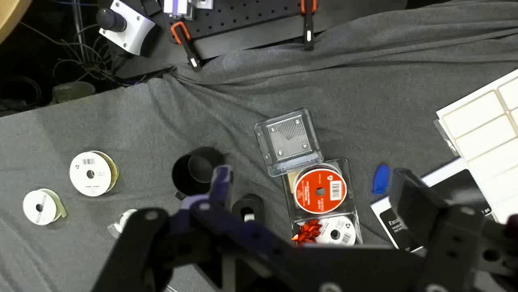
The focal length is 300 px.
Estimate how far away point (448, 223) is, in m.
0.10
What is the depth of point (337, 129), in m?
0.60
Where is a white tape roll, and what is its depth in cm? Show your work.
Position in the image: (43, 209)
Edge pixels: (25, 214), (59, 199)
Apparent size = √((59 - 25)² + (214 - 199)²) = 37 px
Physical size ≈ 9.1 cm
Depth = focal length · physical size / apparent size = 300 · 9.1 / 37 = 73.8 cm
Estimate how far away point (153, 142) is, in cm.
65.7
